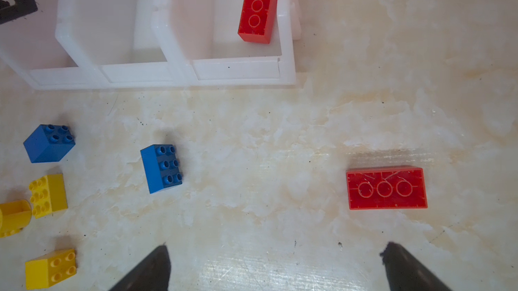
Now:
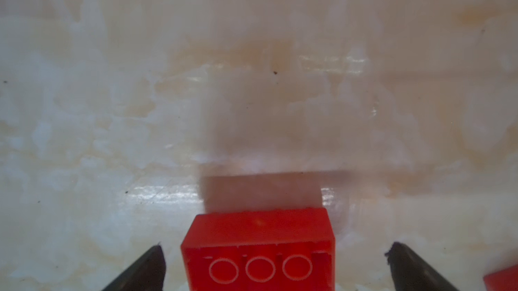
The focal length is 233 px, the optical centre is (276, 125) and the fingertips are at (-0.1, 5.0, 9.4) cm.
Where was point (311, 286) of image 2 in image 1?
[413, 200]
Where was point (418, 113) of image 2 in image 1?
[458, 117]
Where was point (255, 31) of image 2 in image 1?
[373, 87]
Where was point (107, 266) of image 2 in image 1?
[292, 206]
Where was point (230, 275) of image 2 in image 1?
[369, 192]
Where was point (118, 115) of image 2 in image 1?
[312, 124]
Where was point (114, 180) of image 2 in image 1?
[304, 155]
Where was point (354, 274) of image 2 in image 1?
[439, 218]
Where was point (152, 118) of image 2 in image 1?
[326, 125]
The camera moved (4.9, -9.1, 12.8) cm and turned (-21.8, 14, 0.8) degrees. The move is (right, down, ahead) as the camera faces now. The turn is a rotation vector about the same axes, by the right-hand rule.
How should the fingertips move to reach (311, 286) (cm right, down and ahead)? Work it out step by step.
In image 1: (413, 200)
Lens distortion: small
Corrected for the turn = (413, 200) rotated by (21.8, -14, -0.8) degrees = (341, 104)
Parallax in y = 104 - 286 = -182 px
Pixels from centre = 104 - 125 = -21 px
Depth = (focal length · move down - pixels from centre · move ahead) / parallax = (233 · (-9.1) - (-21) · 12.8) / (-182) = (-2120.3 - (-268.8)) / (-182) = -1851.5 / (-182) = 10.2 cm
Right of the camera ≈ 1.5 cm
Down from the camera ≈ 6.6 cm
Offset = (right, down, depth) - fingertips = (1.5, 6.6, 10.2) - (-0.1, 5.0, 9.4) = (1.6, 1.6, 0.8) cm
Between the fingers? maybe
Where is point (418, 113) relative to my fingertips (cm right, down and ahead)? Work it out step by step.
In image 1: (458, 117)
Lens distortion: small
Corrected for the turn = (458, 117) rotated by (21.8, -14, -0.8) degrees = (389, 28)
Parallax in y = 28 - 113 = -85 px
Pixels from centre = 28 - 125 = -97 px
Depth = (focal length · move down - pixels from centre · move ahead) / parallax = (233 · (-9.1) - (-97) · 12.8) / (-85) = (-2120.3 - (-1241.6)) / (-85) = -878.7 / (-85) = 10.3 cm
Right of the camera = (x - centre x) · depth / focal length = (418 - 276) · 10.3 / 233 = 6.3 cm
Down from the camera = (y - centre y) · depth / focal length = (113 - 125) · 10.3 / 233 = -0.5 cm
Offset = (right, down, depth) - fingertips = (6.3, -0.5, 10.3) - (-0.1, 5.0, 9.4) = (6.4, -5.5, 0.9) cm
Between the fingers? no
